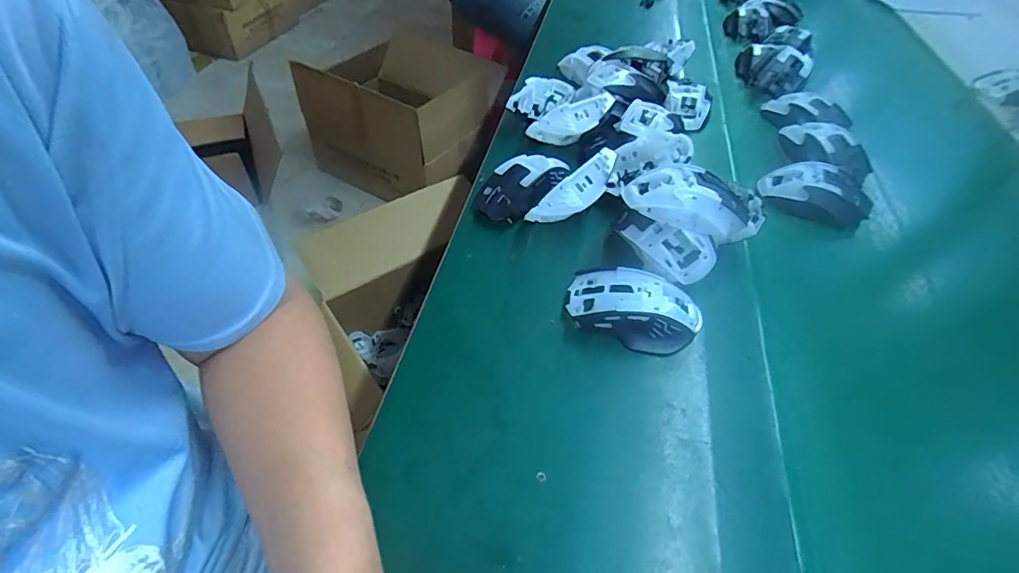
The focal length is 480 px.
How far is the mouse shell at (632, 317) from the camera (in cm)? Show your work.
Edge pixels: (572, 280), (696, 335)
True size ≈ 11.8 cm
Size in the image = √((696 - 572)² + (335 - 280)²) = 136 px
Depth = focal length · true size / size in the image = 480 · 11.8 / 136 = 41.6 cm
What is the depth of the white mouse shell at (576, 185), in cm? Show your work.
Edge pixels: (525, 221), (616, 153)
True size ≈ 11.3 cm
Size in the image = √((616 - 525)² + (221 - 153)²) = 114 px
Depth = focal length · true size / size in the image = 480 · 11.3 / 114 = 47.6 cm
